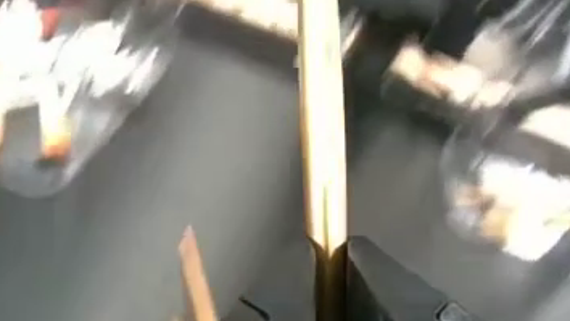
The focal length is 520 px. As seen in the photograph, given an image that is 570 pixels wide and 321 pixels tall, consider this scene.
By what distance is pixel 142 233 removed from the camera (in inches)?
14.90

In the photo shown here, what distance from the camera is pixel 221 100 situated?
528 millimetres

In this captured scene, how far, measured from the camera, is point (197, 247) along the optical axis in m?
0.383

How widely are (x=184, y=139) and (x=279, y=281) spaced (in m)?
0.399

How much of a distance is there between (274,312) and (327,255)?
2.7 cm

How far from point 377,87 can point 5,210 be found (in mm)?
437

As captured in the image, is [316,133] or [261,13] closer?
[316,133]

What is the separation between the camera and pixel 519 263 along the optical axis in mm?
482

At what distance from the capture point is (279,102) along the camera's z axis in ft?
1.827

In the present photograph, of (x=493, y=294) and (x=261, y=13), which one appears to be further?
(x=261, y=13)

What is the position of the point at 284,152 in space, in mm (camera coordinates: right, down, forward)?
(-1, -7, 498)

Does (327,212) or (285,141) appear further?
(285,141)

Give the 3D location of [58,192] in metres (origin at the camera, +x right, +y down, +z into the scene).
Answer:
(-0.167, 0.024, 0.382)

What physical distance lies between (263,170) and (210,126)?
0.226ft

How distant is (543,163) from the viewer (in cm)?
62.8

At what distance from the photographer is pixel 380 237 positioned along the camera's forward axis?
0.450 metres

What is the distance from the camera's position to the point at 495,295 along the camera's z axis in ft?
1.445

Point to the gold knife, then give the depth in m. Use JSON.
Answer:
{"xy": [322, 237], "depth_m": 0.094}
